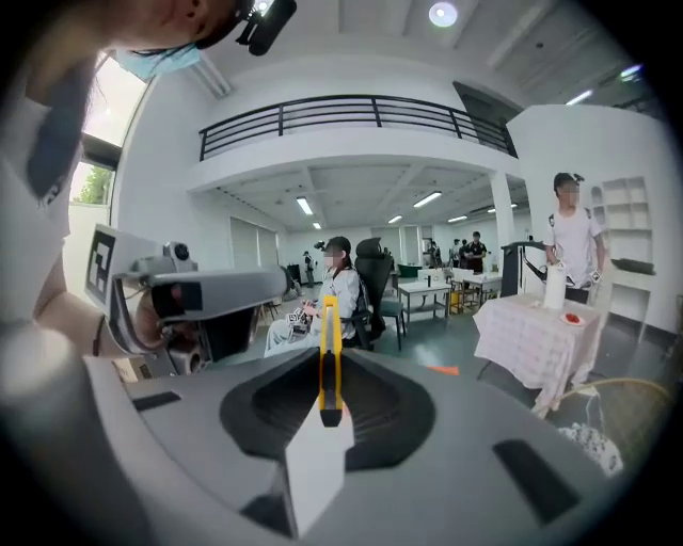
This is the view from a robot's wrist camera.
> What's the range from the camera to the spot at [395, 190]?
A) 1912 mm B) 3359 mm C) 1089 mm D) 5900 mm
B) 3359 mm
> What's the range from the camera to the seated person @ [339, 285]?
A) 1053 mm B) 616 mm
A) 1053 mm
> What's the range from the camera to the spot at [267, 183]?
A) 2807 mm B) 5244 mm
A) 2807 mm
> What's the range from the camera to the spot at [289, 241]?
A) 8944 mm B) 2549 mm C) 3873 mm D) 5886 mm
D) 5886 mm
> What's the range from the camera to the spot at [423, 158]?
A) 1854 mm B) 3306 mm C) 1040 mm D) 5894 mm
A) 1854 mm
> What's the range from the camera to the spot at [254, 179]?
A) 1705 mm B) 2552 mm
B) 2552 mm
